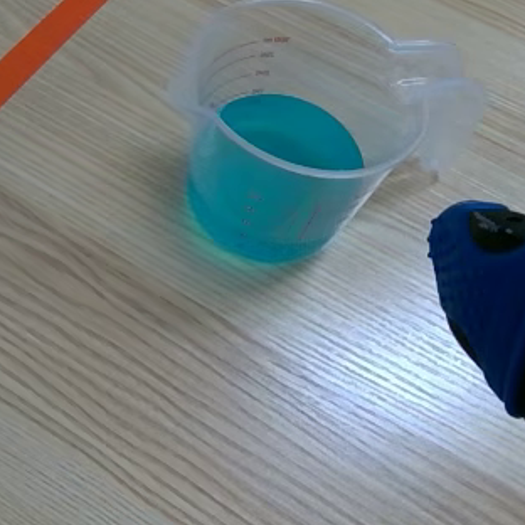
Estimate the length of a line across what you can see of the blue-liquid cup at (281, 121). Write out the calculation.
Real size ≈ 10.9 cm
Edge pixels: (189, 184), (400, 42)
Size in the image = √((400 - 189)² + (184 - 42)²) = 254 px
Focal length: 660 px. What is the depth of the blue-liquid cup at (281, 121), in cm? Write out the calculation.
Depth = focal length × real size / size in the image = 660 × 10.9 / 254 = 28.3 cm
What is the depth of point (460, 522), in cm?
27.1
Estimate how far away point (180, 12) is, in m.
0.39
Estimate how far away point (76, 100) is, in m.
0.35
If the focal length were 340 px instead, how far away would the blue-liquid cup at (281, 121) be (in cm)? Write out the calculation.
Depth = focal length × real size / size in the image = 340 × 10.9 / 254 = 14.6 cm
